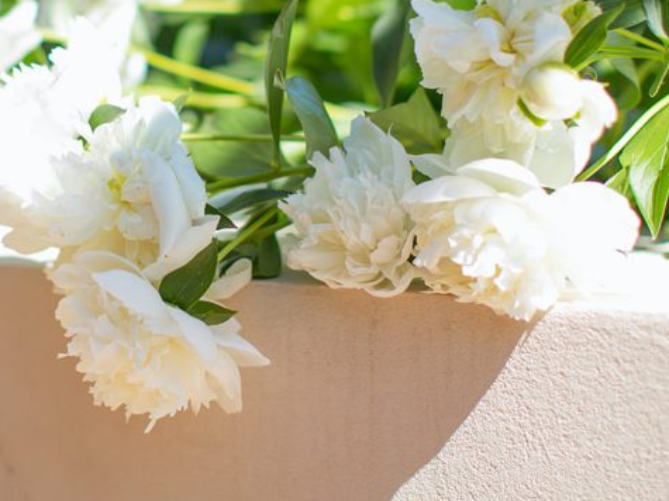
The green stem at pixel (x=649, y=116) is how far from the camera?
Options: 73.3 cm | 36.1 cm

73.3 cm

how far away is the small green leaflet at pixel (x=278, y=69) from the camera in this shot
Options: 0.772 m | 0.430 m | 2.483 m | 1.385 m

0.772 m

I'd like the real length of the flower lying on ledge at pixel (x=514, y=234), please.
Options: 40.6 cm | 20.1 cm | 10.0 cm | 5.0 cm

10.0 cm

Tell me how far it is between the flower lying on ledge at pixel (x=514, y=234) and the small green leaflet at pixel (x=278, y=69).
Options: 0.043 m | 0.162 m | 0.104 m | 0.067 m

0.162 m

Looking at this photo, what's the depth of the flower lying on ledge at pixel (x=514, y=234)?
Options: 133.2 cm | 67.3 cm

67.3 cm

